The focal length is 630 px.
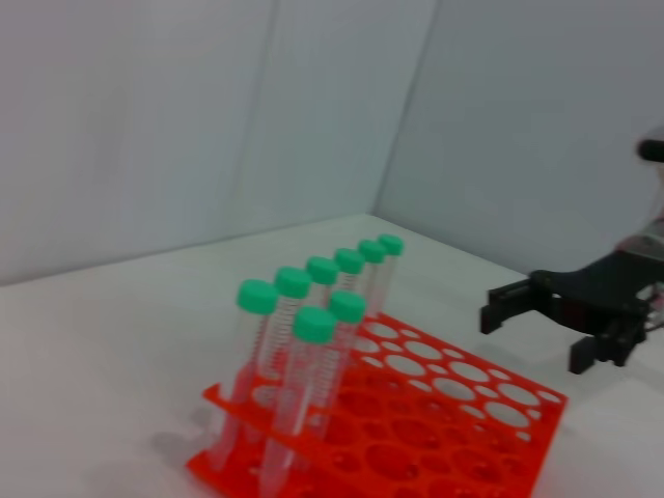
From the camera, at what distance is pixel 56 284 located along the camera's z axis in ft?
1.73

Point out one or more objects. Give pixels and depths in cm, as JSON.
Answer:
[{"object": "rack", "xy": [458, 415], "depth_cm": 38.9}, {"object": "tubes", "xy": [311, 342], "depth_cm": 30.6}]

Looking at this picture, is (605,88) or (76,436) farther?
(605,88)

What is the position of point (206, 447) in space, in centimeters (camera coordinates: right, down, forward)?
(-7.1, 11.8, 38.3)

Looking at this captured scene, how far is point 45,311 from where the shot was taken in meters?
0.48

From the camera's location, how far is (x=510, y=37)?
89.4cm

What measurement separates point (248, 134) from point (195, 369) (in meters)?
0.31

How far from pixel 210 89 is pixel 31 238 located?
21.7 cm

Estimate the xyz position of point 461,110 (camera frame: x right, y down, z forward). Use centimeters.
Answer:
(20.2, -21.0, 94.3)

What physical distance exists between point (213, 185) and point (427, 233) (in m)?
0.43

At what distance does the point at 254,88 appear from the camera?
66.9cm

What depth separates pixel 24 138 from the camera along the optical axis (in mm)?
474

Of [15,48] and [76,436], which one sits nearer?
[76,436]

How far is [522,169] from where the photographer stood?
0.91m

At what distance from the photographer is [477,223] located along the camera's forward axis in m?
0.96

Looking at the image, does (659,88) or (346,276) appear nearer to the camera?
(346,276)

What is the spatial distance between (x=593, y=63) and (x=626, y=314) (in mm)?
491

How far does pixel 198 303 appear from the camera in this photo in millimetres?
562
